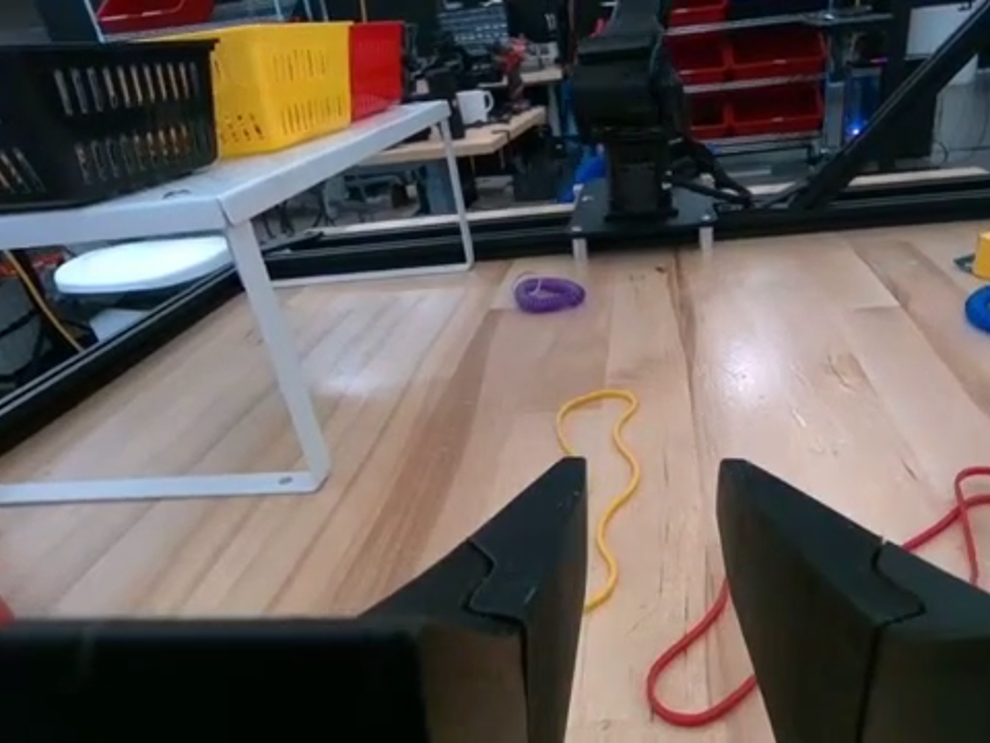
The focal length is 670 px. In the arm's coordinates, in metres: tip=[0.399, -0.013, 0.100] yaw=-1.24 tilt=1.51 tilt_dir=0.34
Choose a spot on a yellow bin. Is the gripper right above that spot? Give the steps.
Yellow bin: at (281, 60)
Where the gripper would land: below the picture
Error right in the picture: about -0.159 m
Error up in the picture: about 0.275 m
Picture right, in the arm's axes = (cos(yaw), sin(yaw)) = (cos(-1.24), sin(-1.24)) = (0.325, -0.946)
Picture up, in the arm's axes = (-sin(yaw), cos(yaw)) = (0.946, 0.325)
Move = error right * picture right + error up * picture up = -0.159 * (0.325, -0.946) + 0.275 * (0.946, 0.325) = (0.208, 0.240) m
Goal = tip + move = (0.399, -0.013) + (0.208, 0.240) = (0.607, 0.227) m
Length of the move = sqrt(0.208^2 + 0.240^2) = 0.318 m
Lined up (within 0.02 m)? 0.318 >= 0.02, so no
